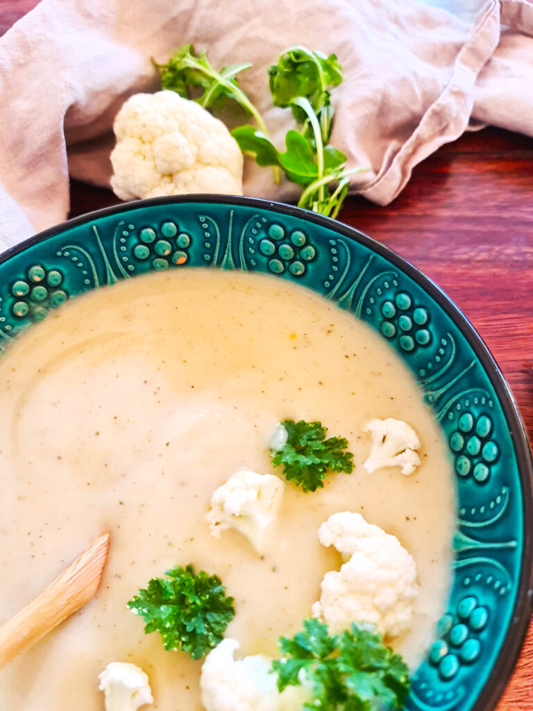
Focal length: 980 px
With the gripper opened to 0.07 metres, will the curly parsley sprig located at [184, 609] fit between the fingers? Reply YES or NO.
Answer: YES
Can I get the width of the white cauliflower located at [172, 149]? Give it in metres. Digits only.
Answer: 0.062
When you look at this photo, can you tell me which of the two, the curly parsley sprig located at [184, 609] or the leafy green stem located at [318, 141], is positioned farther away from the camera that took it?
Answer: leafy green stem
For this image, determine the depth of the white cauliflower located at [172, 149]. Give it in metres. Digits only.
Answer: 0.459
